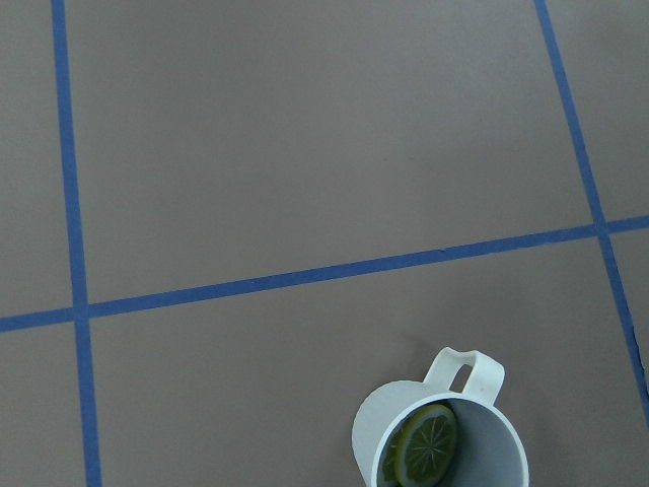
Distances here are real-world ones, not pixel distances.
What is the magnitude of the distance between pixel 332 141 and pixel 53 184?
0.21 metres

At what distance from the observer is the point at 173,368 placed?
1.090 feet

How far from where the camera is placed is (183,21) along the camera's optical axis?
37.8cm

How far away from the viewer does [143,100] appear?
36.4 centimetres

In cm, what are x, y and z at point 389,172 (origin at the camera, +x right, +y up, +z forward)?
(5.1, 5.8, 37.0)

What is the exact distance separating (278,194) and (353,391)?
0.16 m

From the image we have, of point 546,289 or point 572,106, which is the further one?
point 572,106

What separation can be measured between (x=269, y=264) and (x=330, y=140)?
10.9 cm

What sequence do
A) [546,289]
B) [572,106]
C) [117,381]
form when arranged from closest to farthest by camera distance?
[117,381] < [546,289] < [572,106]

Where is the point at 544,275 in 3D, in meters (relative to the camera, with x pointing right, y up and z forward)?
(0.170, -0.023, 0.366)

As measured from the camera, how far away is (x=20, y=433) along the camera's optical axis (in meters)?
0.32

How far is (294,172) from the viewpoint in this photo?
1.193 ft

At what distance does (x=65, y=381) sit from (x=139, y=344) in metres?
0.06

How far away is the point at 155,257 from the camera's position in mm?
344

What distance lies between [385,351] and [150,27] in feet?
1.02

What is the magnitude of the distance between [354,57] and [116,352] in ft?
0.95

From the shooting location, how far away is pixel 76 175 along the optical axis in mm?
350

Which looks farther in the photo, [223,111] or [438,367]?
[223,111]

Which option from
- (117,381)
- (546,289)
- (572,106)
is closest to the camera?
(117,381)

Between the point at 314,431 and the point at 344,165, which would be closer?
the point at 314,431

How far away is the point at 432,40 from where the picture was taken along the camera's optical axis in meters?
0.39

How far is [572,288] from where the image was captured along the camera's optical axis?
1.200 ft

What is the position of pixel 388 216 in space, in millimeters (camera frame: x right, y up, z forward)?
(49, 23, 364)
